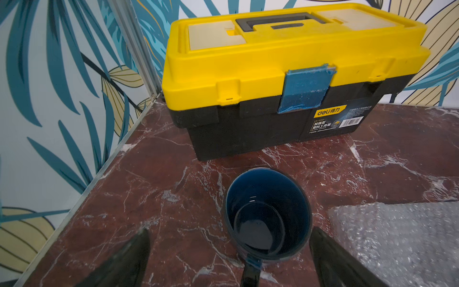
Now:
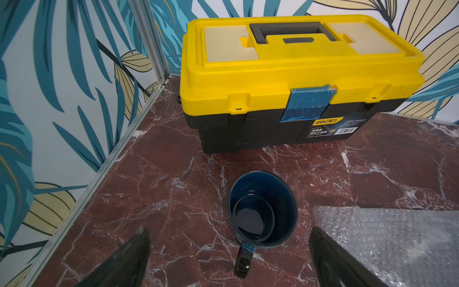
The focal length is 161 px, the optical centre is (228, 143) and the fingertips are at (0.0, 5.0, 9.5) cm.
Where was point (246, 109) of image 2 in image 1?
[237, 98]
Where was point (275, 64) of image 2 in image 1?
[265, 45]
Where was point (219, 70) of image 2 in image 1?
[203, 54]
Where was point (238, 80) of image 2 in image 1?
[226, 64]
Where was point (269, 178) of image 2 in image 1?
[272, 175]
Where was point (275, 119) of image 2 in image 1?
[272, 110]
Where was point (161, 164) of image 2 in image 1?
[151, 177]
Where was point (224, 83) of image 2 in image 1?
[210, 69]
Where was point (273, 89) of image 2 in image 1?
[265, 73]
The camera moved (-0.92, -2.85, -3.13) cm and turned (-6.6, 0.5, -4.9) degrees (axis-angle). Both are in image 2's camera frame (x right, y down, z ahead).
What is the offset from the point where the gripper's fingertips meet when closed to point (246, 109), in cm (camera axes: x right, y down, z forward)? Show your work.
Same point in image 1: (237, 98)
Lens distortion: small
Without the rotation = (237, 98) rotated by (6.6, -0.5, 4.9) degrees = (241, 78)
Disparity in y = 78 − 109 = -31 px
Pixels from centre = 78 − 143 = -65 px
Depth = (focal length × move down − pixels from centre × move ahead) ÷ disparity = (161 × (-2.85) − (-65) × (-3.13)) ÷ (-31) = (-458.85 − 203.45) ÷ (-31) = -662.3 ÷ (-31) = 21.4 cm
Right of the camera ≈ 2.3 cm
Down from the camera ≈ -4.2 cm
From the fingertips = (right, down, depth) − fingertips = (2.3, -4.2, 21.4) − (0.0, 5.0, 9.5) = (2.3, -9.2, 11.9) cm
Between the fingers? no
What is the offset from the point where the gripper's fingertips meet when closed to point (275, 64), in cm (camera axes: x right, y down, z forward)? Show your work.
Same point in image 1: (265, 45)
Lens distortion: small
Without the rotation = (265, 45) rotated by (6.6, -0.5, 4.9) degrees = (276, 22)
Disparity in y = 22 − 64 = -42 px
Pixels from centre = 22 − 143 = -121 px
Depth = (focal length × move down − pixels from centre × move ahead) ÷ disparity = (161 × (-2.85) − (-121) × (-3.13)) ÷ (-42) = (-458.85 − 378.73) ÷ (-42) = -837.58 ÷ (-42) = 19.9 cm
Right of the camera ≈ 5.8 cm
Down from the camera ≈ -9.1 cm
From the fingertips = (right, down, depth) − fingertips = (5.8, -9.1, 19.9) − (0.0, 5.0, 9.5) = (5.8, -14.1, 10.4) cm
Between the fingers? no
